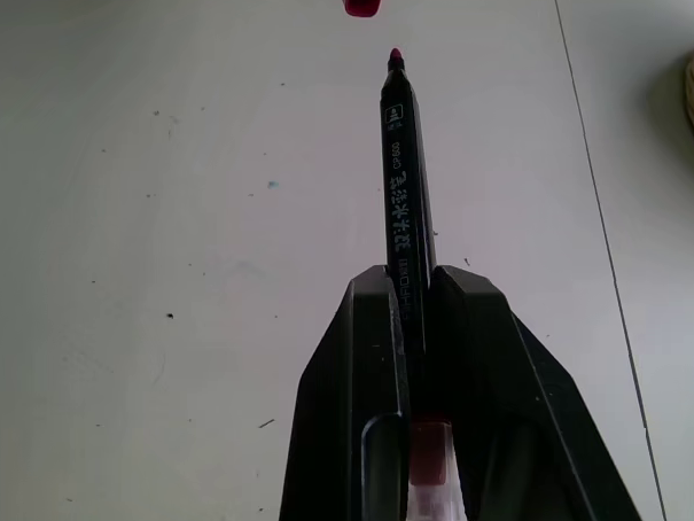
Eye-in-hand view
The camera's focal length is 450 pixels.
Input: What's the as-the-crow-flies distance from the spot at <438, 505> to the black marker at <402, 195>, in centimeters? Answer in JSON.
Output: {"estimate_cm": 5.9}
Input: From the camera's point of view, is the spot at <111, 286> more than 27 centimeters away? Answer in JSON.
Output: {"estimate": false}
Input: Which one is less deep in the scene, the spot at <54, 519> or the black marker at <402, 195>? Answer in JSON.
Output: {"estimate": "black marker at <402, 195>"}
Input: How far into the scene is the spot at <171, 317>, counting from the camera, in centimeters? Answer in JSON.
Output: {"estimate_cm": 16.8}
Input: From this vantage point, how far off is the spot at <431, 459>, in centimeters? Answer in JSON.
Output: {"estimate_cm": 7.6}
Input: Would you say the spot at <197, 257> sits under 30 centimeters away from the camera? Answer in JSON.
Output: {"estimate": true}
